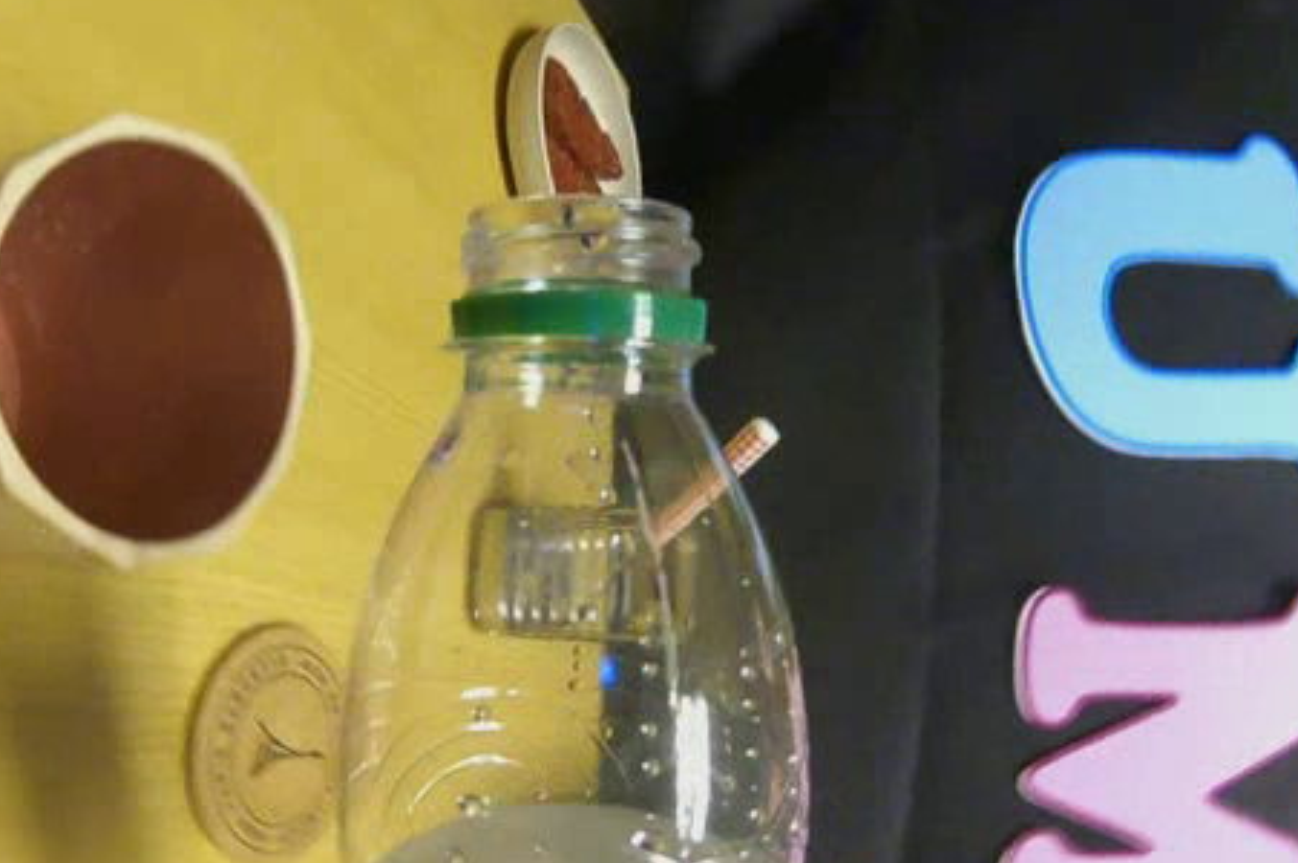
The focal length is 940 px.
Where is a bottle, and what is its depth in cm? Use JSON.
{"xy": [571, 755], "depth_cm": 9.8}
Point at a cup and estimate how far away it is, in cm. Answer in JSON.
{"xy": [21, 381], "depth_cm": 19.2}
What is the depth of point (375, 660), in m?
0.10
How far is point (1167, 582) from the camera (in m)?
0.60
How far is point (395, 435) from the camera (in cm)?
39.4
